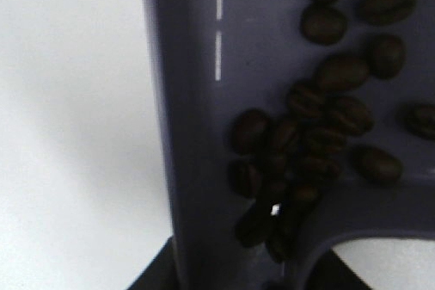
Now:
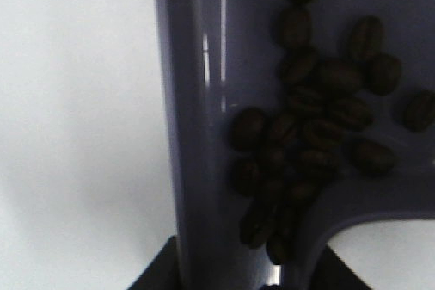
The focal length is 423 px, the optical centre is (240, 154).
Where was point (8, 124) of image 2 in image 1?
[54, 99]
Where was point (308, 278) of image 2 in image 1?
on the gripper
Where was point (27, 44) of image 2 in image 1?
[61, 17]
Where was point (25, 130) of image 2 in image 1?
[70, 103]
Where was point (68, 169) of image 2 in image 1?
[111, 139]
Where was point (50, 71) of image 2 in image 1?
[84, 42]
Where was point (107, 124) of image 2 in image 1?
[141, 91]
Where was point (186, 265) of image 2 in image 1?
on the gripper
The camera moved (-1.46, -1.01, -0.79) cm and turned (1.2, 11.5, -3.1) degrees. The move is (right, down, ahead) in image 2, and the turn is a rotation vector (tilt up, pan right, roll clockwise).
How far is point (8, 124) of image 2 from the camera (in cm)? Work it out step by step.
Same point in image 1: (54, 99)
Lens distortion: small
Without the rotation = (54, 99) rotated by (-1.2, -11.5, 3.1) degrees = (-54, 88)
Parallax in x = -54 - 8 = -62 px
Pixels from centre = -54 - 240 = -294 px
Depth = (focal length * move right - pixels from centre * move ahead) / parallax = (423 * (-1.46) - (-294) * (-0.79)) / (-62) = (-617.58 - 232.26) / (-62) = -849.84 / (-62) = 13.7 cm
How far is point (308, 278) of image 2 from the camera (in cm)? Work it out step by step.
Same point in image 1: it moves with the camera, so can't triangulate
Estimated depth: about 10.1 cm
